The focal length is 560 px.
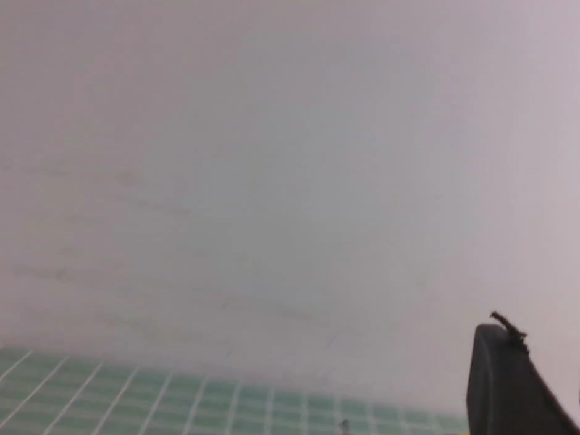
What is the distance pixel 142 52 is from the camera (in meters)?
0.555

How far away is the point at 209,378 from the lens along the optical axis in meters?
0.635

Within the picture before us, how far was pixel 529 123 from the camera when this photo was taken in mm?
576

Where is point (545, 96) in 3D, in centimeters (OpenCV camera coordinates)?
(26.7, -12.7, 56.9)

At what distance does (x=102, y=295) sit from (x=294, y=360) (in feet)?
0.718

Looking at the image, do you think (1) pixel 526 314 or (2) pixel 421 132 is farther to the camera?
(1) pixel 526 314

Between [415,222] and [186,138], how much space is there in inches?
10.07

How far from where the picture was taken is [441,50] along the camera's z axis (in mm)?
556

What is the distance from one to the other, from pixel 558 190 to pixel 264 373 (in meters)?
0.386

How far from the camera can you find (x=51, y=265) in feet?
1.971

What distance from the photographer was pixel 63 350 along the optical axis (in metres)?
0.622

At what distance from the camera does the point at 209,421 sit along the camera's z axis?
1.811 feet

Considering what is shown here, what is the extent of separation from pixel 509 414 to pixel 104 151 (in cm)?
54.8

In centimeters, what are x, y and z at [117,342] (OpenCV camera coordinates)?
(-18.6, 13.6, 62.1)

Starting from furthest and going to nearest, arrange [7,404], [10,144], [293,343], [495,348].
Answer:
[293,343], [10,144], [7,404], [495,348]

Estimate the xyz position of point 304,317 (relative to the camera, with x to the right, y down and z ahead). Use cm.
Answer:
(1.7, 11.2, 62.1)

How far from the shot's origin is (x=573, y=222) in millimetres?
604

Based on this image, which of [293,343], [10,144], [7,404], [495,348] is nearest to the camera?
[495,348]

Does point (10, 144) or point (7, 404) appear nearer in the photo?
point (7, 404)

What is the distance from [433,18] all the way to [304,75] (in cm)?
13.9

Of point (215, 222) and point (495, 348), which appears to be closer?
point (495, 348)

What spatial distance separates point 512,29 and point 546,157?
0.140 meters

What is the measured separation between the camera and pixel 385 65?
1.833 feet
